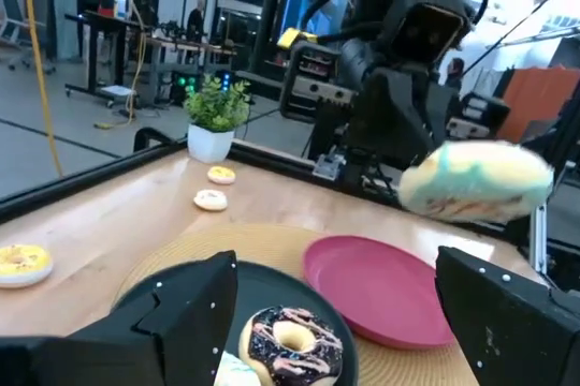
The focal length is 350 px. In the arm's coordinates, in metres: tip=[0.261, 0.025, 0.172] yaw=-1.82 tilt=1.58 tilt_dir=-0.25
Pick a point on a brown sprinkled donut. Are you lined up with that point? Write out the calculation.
Brown sprinkled donut: pixel (293, 342)
Spot straight below the gripper: below the picture
Gap right in the picture ≈ 0.022 m
Gap up in the picture ≈ 0.124 m
Picture right, in the arm's axes = (cos(yaw), sin(yaw)) = (cos(-1.82), sin(-1.82)) = (-0.247, -0.969)
Picture up, in the arm's axes = (-sin(yaw), cos(yaw)) = (0.969, -0.247)
Move = gap right × picture right + gap up × picture up = 0.022 × (-0.247, -0.969) + 0.124 × (0.969, -0.247) = (0.115, -0.052) m
New position = tip + move = (0.261, 0.025) + (0.115, -0.052) = (0.376, -0.027) m
Distance to move = √(0.115² + (-0.052)²) = 0.126 m
Lined up (within 0.02 m)? 0.126 ≥ 0.02, so no
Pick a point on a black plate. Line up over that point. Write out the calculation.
Black plate: pixel (259, 290)
Spot straight below the gripper: below the picture
Gap right in the picture ≈ -0.012 m
Gap up in the picture ≈ 0.205 m
Picture right, in the arm's axes = (cos(yaw), sin(yaw)) = (cos(-1.82), sin(-1.82)) = (-0.247, -0.969)
Picture up, in the arm's axes = (-sin(yaw), cos(yaw)) = (0.969, -0.247)
Move = gap right × picture right + gap up × picture up = -0.012 × (-0.247, -0.969) + 0.205 × (0.969, -0.247) = (0.202, -0.039) m
New position = tip + move = (0.261, 0.025) + (0.202, -0.039) = (0.463, -0.014) m
Distance to move = √(0.202² + (-0.039)²) = 0.206 m
Lined up already (within 0.02 m)? 0.206 ≥ 0.02, so no
